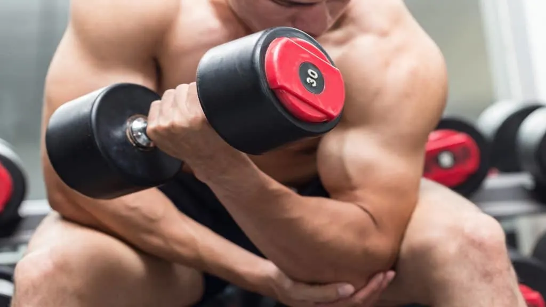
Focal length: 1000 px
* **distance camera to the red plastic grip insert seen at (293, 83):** 4 ft.
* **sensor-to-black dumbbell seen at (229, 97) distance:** 4 ft.
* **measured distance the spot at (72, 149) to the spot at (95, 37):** 1 ft.
